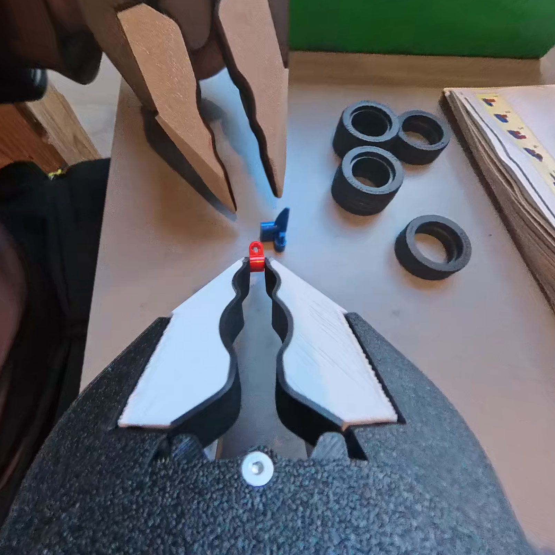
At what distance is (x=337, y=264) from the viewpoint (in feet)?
0.617

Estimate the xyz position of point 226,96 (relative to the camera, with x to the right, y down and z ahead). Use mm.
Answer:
(-44, -152, 241)

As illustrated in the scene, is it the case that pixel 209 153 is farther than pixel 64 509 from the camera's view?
Yes

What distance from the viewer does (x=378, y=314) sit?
0.581 ft

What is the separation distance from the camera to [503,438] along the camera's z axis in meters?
0.155

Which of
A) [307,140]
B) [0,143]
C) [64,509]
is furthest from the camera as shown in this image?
[0,143]

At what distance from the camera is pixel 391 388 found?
0.072m

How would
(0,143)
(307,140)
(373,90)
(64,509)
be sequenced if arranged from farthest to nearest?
1. (0,143)
2. (373,90)
3. (307,140)
4. (64,509)

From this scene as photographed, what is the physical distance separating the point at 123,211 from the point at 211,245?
0.219 ft

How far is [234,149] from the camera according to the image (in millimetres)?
219

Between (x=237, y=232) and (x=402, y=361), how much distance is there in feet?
0.453

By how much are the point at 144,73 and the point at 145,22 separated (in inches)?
0.79

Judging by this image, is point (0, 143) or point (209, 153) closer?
point (209, 153)

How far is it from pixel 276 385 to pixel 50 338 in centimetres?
23.8

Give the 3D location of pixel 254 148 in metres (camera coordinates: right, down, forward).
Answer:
(-0.019, -0.100, 0.222)

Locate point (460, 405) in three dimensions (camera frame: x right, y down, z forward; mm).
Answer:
(102, 72, 160)

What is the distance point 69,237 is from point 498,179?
37.0cm

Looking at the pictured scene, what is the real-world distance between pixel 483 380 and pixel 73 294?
32.1 cm

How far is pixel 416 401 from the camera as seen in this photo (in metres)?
0.070

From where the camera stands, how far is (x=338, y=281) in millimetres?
183

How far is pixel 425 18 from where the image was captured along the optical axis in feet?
0.837

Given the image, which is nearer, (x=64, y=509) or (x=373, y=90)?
(x=64, y=509)

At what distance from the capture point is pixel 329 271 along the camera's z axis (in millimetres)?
185
